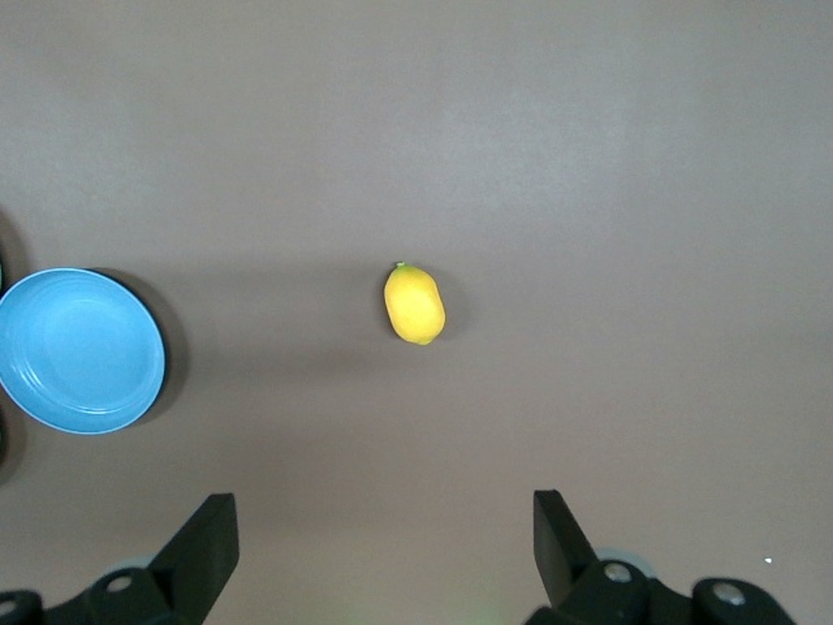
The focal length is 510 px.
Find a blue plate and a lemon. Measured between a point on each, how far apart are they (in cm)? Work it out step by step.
Blue plate: at (82, 352), depth ≈ 58.9 cm
Lemon: at (411, 293), depth ≈ 52.8 cm
Difference across the image ≈ 39.5 cm
Depth difference = 58.9 - 52.8 = 6.1 cm
Distance = √(difference across the image² + depth difference²) = √(39.5² + 6.1²) = 40.0 cm
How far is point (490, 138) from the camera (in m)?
0.55
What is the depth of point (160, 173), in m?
0.56
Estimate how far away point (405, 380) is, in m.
0.60
